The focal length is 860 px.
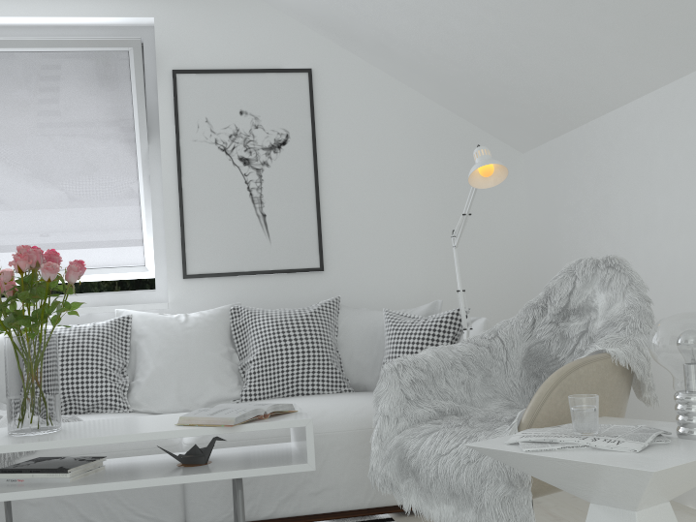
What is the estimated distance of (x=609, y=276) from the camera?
9.05 ft

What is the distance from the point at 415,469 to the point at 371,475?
0.62 feet

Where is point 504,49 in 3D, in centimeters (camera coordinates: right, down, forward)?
(67, -91, 369)

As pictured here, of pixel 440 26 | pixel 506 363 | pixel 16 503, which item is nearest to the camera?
pixel 506 363

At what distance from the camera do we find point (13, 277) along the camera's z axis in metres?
2.86

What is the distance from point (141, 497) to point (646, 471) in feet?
7.07

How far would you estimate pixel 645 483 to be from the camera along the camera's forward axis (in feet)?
5.44

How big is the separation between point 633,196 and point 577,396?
1842mm

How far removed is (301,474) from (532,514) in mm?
1327

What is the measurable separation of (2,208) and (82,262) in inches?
76.5

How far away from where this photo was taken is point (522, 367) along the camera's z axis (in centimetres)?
287

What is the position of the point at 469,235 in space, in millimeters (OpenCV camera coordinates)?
(658, -136, 4643)

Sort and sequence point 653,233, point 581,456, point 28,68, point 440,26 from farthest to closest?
1. point 28,68
2. point 440,26
3. point 653,233
4. point 581,456

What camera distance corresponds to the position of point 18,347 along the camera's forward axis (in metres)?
2.68

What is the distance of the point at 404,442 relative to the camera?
254cm

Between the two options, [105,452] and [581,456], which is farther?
[105,452]

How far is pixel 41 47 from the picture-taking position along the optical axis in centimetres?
418

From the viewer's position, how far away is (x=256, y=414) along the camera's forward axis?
2.67 metres

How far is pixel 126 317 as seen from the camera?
397 centimetres

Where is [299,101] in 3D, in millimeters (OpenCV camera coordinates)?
(-257, -839, 4509)

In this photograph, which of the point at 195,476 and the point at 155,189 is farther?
the point at 155,189

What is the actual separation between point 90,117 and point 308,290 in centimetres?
142

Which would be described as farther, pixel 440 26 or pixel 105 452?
pixel 440 26
